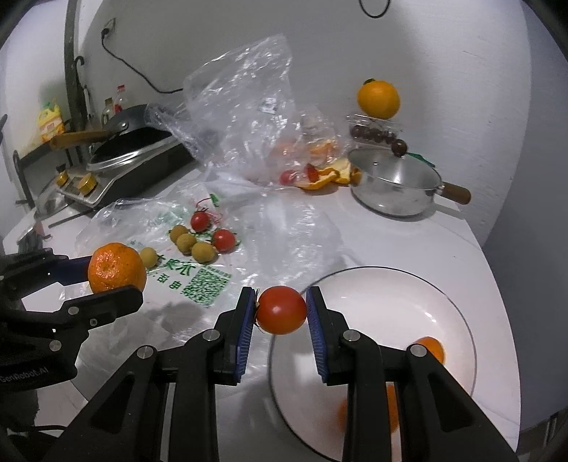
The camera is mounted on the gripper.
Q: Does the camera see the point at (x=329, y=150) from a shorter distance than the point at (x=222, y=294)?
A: nope
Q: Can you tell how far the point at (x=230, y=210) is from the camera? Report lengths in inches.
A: 11.1 inches
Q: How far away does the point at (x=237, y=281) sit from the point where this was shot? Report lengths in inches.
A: 9.1 inches
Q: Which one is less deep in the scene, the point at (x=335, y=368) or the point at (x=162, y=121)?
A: the point at (x=335, y=368)
